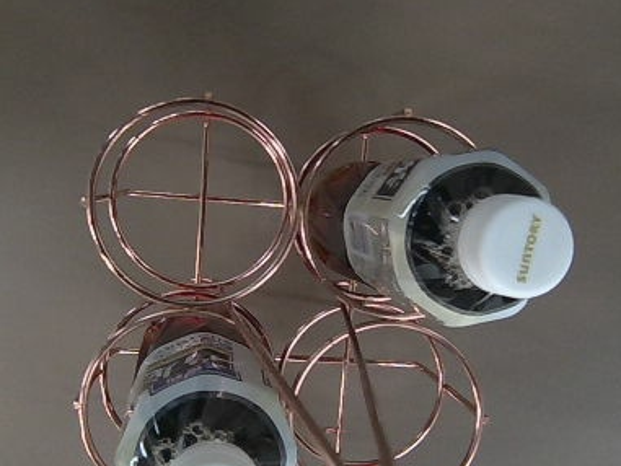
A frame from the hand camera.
<question>What depth would a depth sensor at the camera report for pixel (75, 391) (cm)?</question>
<answer>49 centimeters</answer>
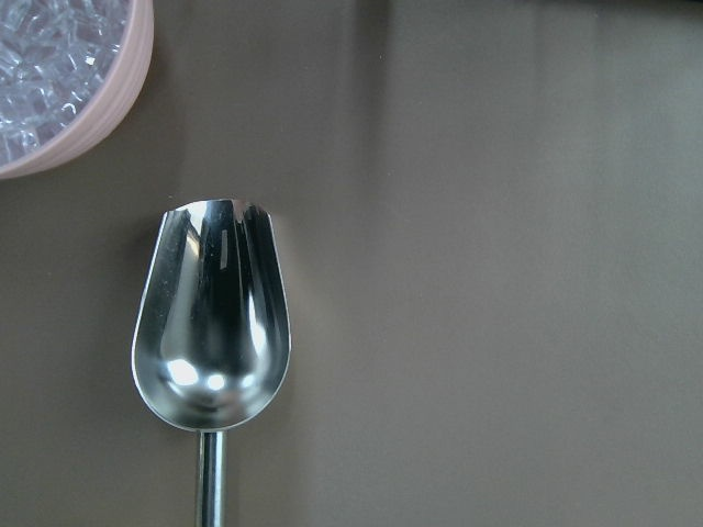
<question>What depth would a depth sensor at the camera report for pixel (275, 77) (cm)?</question>
<answer>34 centimeters</answer>
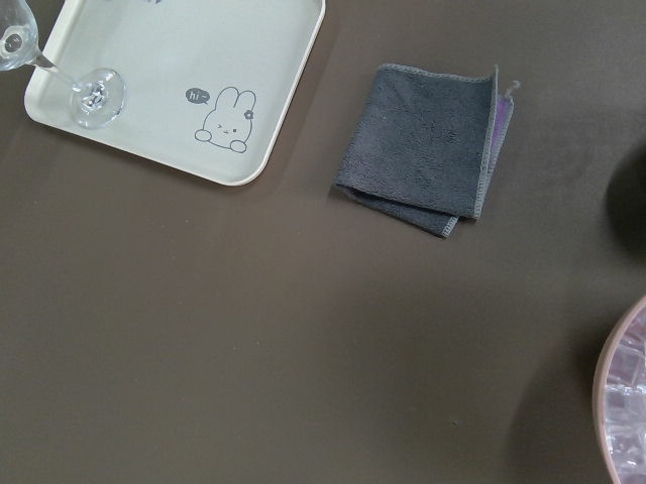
<question>What depth would a depth sensor at the camera report for pixel (9, 315) (cm)?</question>
<answer>49 centimeters</answer>
